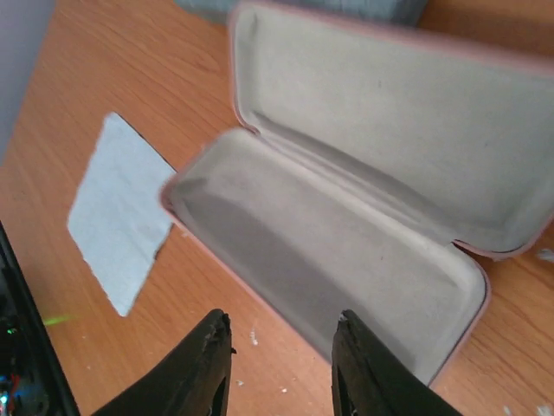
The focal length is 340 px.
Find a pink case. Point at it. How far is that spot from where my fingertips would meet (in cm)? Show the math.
Where the fingertips would meet: pixel (282, 321), depth: about 9.6 cm
Pink case: pixel (325, 158), depth: about 17.2 cm
Forward = object depth - fingertip depth = 17.2 - 9.6 = 7.6 cm
Right of the fingertips: about 2.3 cm
Down from the fingertips: about -5.7 cm
Total distance = sqrt(forward^2 + right^2 + down^2) = sqrt(7.6^2 + 2.3^2 + (-5.7)^2) = 9.8 cm
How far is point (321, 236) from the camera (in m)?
0.173
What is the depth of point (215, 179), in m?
0.208
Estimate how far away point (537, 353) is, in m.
0.129
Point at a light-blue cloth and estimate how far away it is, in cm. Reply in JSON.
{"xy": [118, 223], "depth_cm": 29.5}
